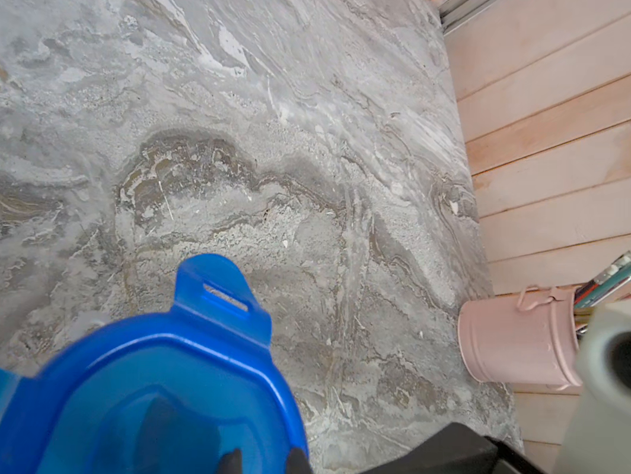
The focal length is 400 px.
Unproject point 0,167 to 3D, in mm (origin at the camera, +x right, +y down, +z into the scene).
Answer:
(-166, -34, 189)

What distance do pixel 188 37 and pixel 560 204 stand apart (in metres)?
0.531

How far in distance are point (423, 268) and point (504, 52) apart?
0.379 metres

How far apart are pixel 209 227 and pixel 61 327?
111mm

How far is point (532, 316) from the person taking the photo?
434 millimetres

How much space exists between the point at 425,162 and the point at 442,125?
0.086 m

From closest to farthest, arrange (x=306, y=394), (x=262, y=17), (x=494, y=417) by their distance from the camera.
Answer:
1. (x=306, y=394)
2. (x=262, y=17)
3. (x=494, y=417)

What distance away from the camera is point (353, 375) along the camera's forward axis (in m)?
0.344

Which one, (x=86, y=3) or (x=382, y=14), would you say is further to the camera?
(x=382, y=14)

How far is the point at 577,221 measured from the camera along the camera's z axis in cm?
58.4

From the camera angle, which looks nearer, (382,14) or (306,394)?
(306,394)

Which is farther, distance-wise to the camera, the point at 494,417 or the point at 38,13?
the point at 494,417

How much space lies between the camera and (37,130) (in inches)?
8.08

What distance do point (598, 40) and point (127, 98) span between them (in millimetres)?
600

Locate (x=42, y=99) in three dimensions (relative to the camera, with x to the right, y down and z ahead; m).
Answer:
(-0.158, -0.074, 0.210)

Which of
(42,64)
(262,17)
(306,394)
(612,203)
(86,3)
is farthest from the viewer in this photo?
(612,203)

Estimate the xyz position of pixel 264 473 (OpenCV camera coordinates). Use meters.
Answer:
(-0.014, 0.058, 0.104)

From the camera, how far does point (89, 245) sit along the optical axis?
8.40 inches

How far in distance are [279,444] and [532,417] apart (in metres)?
0.598

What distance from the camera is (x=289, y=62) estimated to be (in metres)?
0.370

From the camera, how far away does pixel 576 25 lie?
0.588 metres

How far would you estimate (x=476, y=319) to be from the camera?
47.4cm

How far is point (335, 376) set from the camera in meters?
0.330
